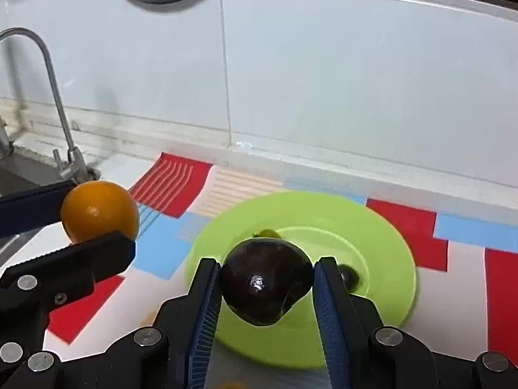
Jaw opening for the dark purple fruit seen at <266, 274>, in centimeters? Roughly 2.9 cm
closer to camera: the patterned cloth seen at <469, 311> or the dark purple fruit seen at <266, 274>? The dark purple fruit
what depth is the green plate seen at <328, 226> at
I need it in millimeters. Roughly 385 mm
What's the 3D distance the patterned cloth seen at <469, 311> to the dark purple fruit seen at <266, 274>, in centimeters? Roughly 28.8 cm
